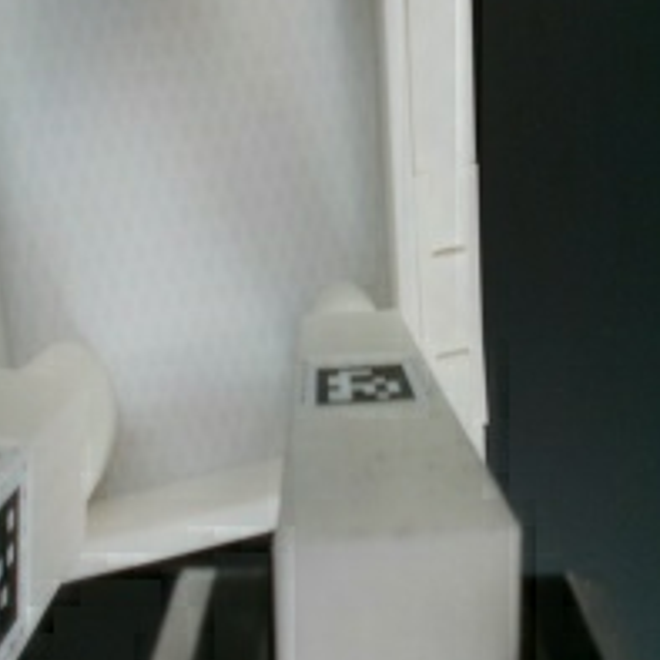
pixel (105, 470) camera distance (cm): 20.5
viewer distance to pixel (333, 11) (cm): 19.2
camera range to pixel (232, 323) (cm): 20.2
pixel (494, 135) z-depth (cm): 20.1
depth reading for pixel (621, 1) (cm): 19.9
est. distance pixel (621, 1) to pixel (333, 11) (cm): 11.0
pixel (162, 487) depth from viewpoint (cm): 20.5
